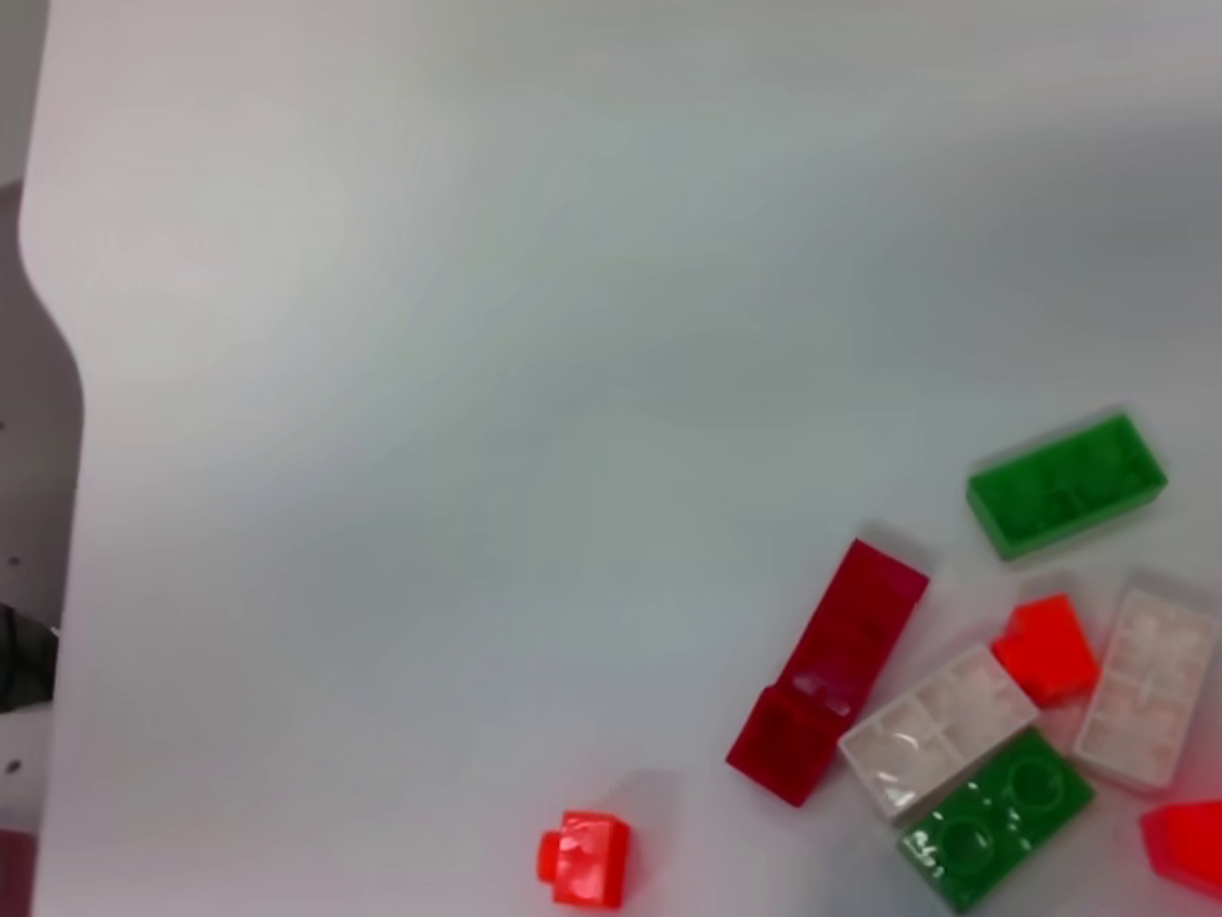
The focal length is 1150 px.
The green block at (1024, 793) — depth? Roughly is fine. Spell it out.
twenty centimetres

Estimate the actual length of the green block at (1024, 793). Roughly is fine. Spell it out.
three centimetres

